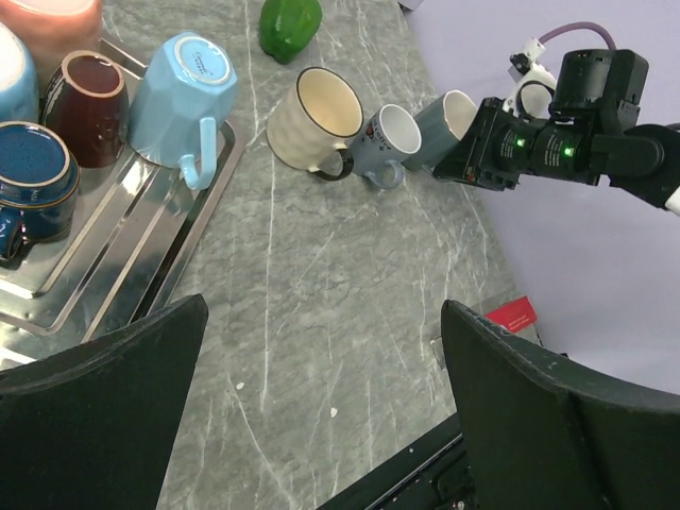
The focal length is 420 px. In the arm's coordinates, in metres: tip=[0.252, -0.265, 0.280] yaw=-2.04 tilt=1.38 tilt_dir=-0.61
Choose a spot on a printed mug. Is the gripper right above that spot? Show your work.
Printed mug: at (385, 136)
Where the gripper would land: (147, 390)
Gap right in the image ≈ 0.183 m
Gap up in the image ≈ 0.296 m
Image right, in the arm's axes = (cos(yaw), sin(yaw)) = (cos(-2.04), sin(-2.04)) = (-0.452, -0.892)
Image up, in the arm's axes = (-sin(yaw), cos(yaw)) = (0.892, -0.452)
Move = gap right · image right + gap up · image up = 0.183 · (-0.452, -0.892) + 0.296 · (0.892, -0.452) = (0.181, -0.297) m
Goal = tip + move = (0.252, -0.265) + (0.181, -0.297) = (0.433, -0.562) m
Distance to move = √(0.181² + (-0.297)²) = 0.348 m
Lined up (within 0.02 m)? 0.348 ≥ 0.02, so no
